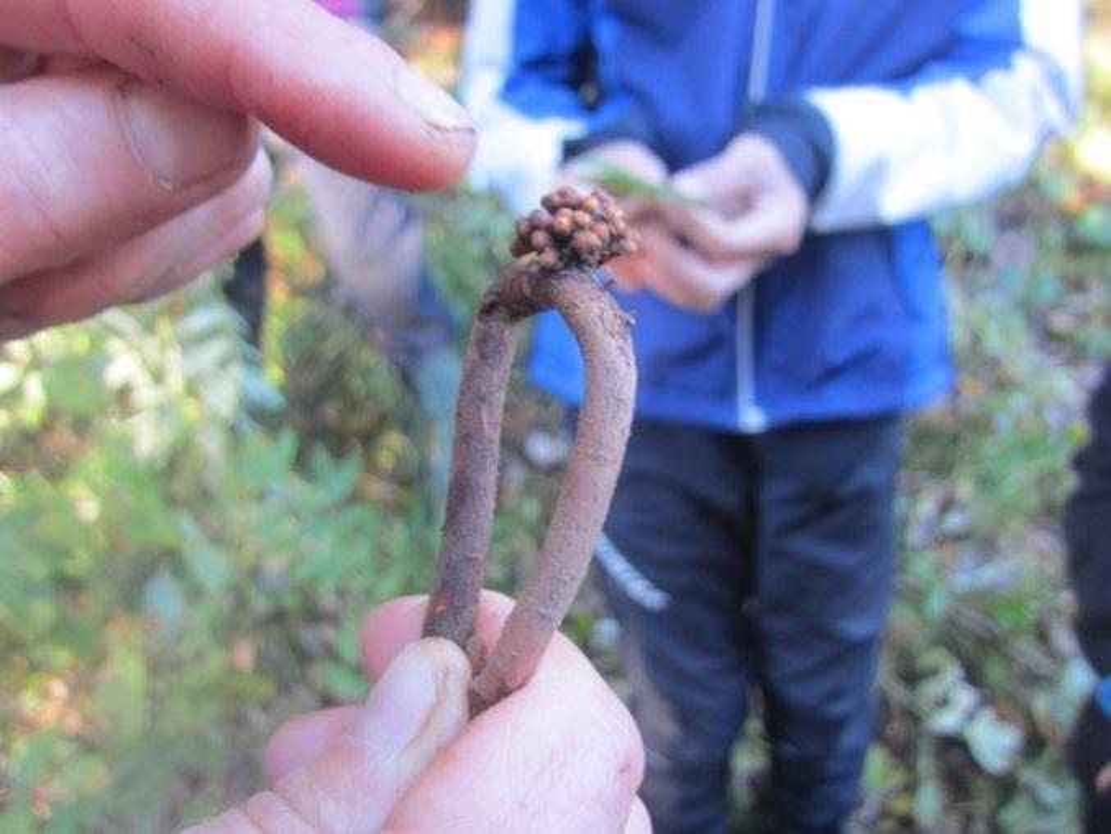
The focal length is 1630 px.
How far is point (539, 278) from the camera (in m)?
1.02
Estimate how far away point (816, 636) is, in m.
1.89
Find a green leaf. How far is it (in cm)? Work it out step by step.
Location: (632, 183)
Opposite edges: (578, 161), (703, 204)
Size in pixels = sqrt((703 - 578)^2 + (204 - 161)^2) = 132 px
True size: about 11.0 cm
Distance from the camera = focal length * true size / size in pixels = 1630 * 11.0 / 132 = 135.8 cm
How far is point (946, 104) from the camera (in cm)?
171.6
